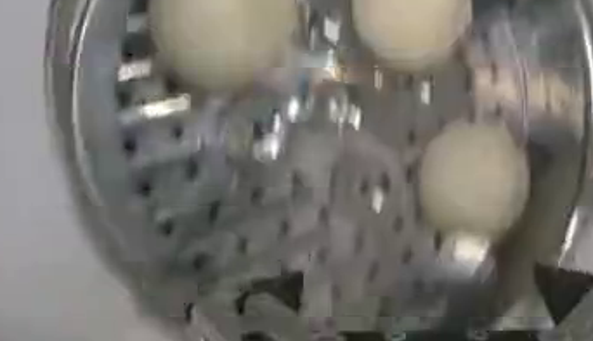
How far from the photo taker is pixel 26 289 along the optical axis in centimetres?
42.7

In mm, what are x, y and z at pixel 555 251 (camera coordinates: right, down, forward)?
(144, 46, 297)

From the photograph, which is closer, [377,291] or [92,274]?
[377,291]

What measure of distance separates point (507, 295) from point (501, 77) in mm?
152

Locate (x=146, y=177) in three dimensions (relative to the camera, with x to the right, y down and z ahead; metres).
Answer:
(-0.075, 0.003, 0.309)

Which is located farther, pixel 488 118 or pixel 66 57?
pixel 488 118

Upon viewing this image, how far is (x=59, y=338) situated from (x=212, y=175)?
199 mm

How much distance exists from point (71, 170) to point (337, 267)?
150mm

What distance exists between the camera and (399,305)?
0.338 meters

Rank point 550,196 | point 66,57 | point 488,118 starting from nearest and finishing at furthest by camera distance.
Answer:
point 66,57
point 550,196
point 488,118

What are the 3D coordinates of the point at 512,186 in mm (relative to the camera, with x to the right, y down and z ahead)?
(127, 10, 319)

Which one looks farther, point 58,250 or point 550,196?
point 58,250

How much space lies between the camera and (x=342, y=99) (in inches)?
13.44

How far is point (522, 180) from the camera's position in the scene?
32.1cm

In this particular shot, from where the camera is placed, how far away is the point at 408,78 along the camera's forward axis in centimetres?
35.4

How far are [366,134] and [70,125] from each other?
0.160 m

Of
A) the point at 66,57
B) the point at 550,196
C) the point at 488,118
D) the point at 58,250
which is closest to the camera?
the point at 66,57

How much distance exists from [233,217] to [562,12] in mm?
232

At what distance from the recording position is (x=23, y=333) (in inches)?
16.74

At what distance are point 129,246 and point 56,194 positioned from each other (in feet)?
0.545

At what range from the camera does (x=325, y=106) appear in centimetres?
33.8

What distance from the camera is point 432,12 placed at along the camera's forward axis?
310 millimetres

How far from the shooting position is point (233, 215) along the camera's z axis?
0.323m
